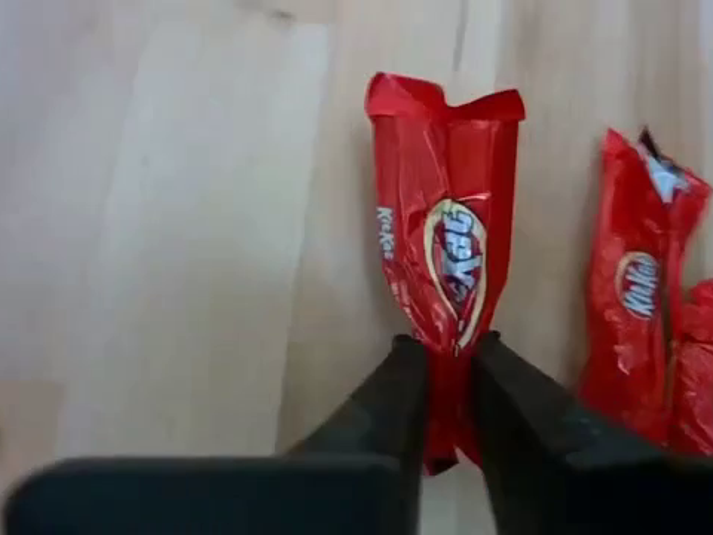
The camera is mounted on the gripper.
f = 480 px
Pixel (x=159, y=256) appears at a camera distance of 11.0 cm.
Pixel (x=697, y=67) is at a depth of 14.5 cm.
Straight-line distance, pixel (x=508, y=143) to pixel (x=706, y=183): 7.6 cm.
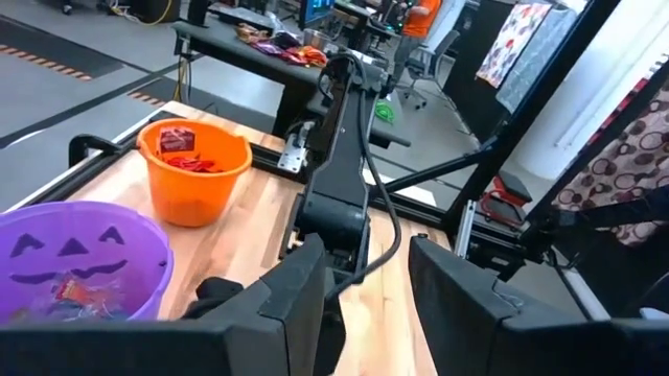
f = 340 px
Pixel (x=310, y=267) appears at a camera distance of 8.2 cm.
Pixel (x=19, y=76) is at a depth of 219.1 cm.
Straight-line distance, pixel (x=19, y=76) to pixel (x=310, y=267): 305.3 cm.
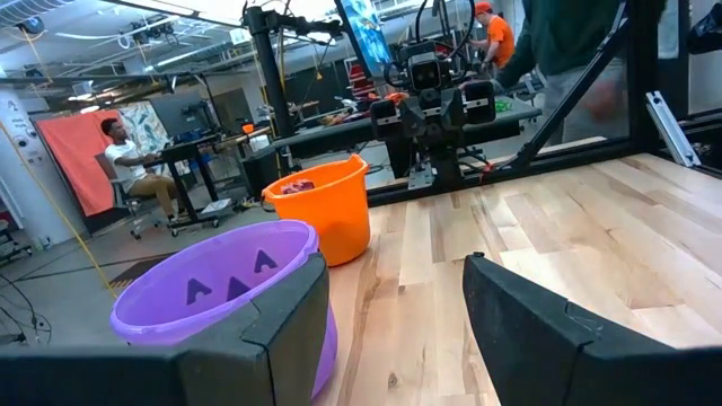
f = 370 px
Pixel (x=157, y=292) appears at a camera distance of 34.4 cm.
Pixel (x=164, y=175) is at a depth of 447.3 cm.
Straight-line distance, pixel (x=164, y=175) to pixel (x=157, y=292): 473.3 cm.
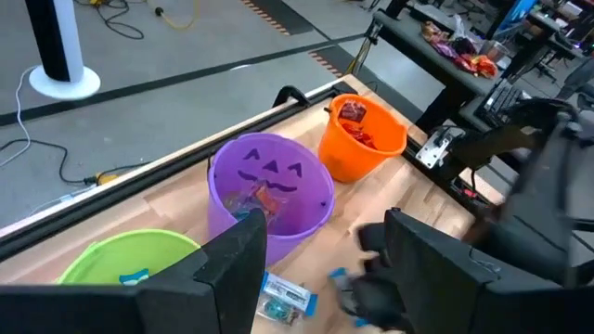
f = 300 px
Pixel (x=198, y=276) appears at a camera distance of 6.1 cm.
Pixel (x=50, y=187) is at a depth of 123.5 cm.
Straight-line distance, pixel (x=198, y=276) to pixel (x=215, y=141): 53.5 cm.
